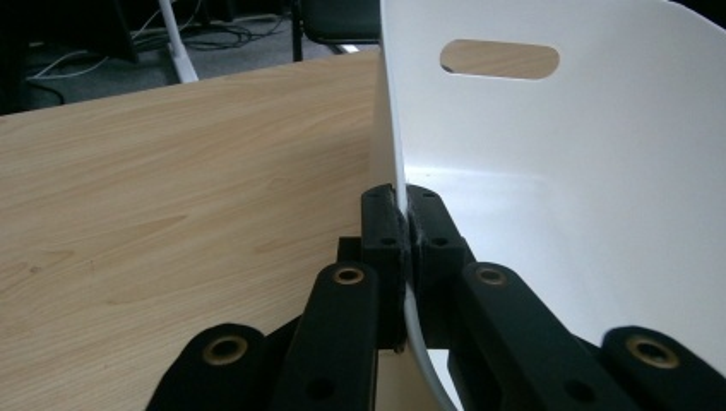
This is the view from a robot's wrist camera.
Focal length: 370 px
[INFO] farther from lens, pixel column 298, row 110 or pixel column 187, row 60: Pixel column 187, row 60
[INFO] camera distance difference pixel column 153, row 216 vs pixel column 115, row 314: 53 millimeters
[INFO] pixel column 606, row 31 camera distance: 244 millimeters
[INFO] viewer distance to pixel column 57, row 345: 203 millimeters
